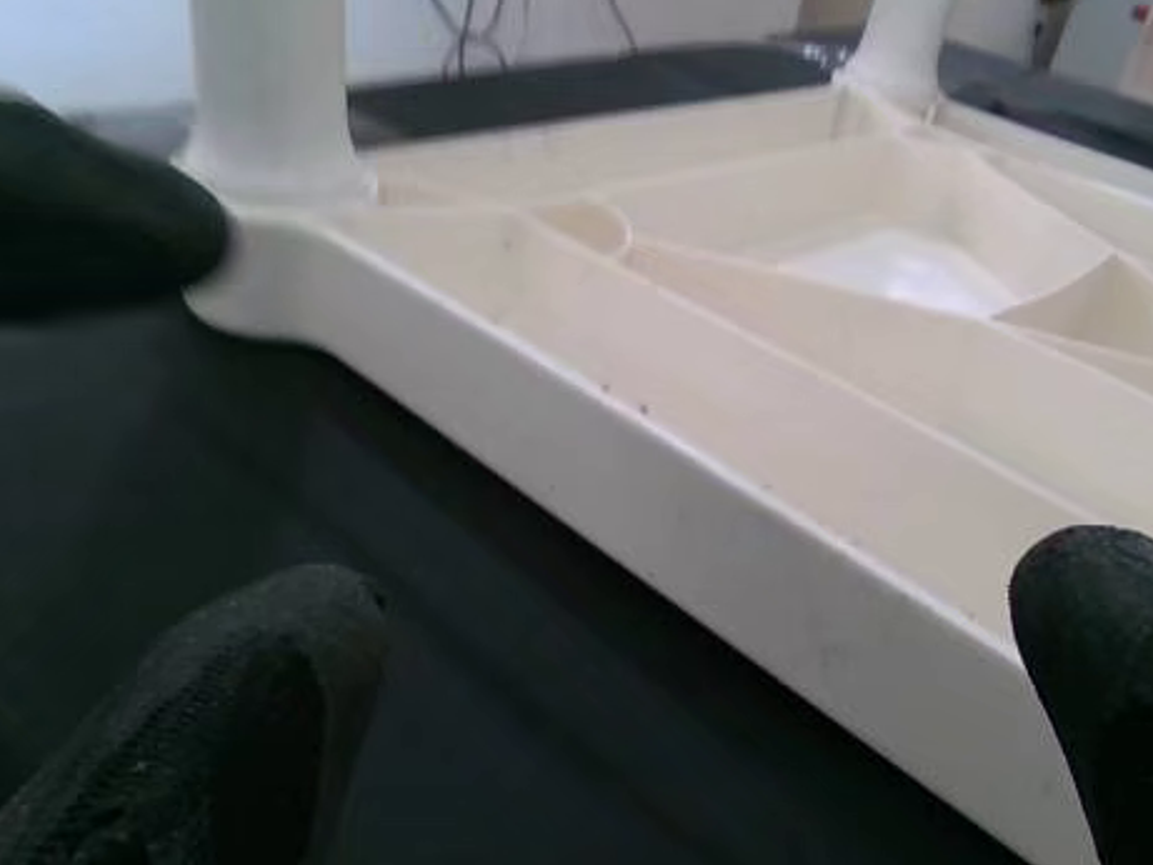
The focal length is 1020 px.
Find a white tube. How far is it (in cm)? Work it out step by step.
Pixel: (271, 141)
Opposite edges: (196, 44), (343, 44)
Span in pixels = 343 − 196 = 147 px
Actual span ≈ 3.5 cm
Distance = focal length × actual span / span in pixels = 1020 × 3.5 / 147 = 24.3 cm
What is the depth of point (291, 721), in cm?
7.6
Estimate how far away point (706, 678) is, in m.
0.209
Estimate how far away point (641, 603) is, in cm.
22.4
